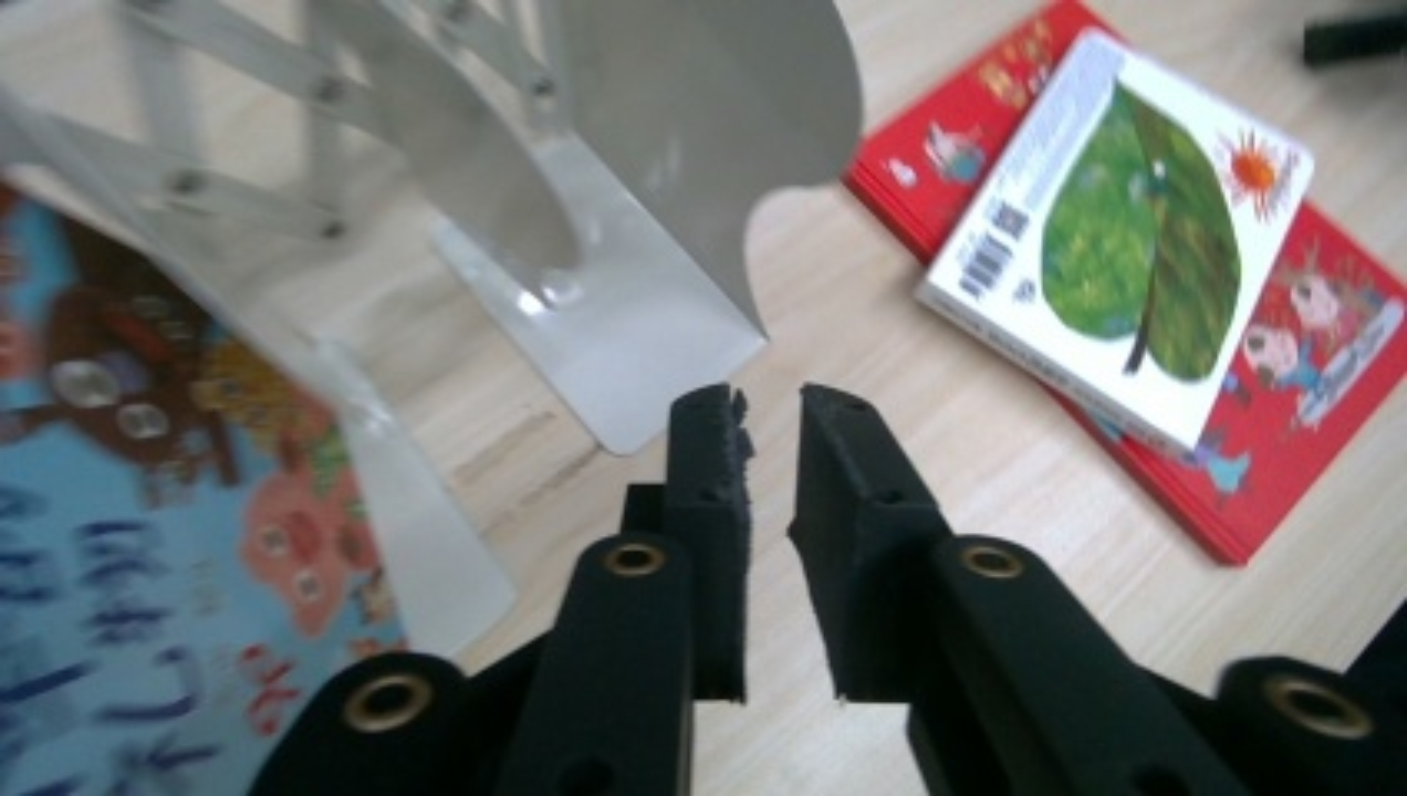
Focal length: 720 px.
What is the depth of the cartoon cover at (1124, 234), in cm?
31.4
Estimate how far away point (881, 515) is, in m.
0.08
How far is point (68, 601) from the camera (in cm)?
14.3
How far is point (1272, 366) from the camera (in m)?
0.32
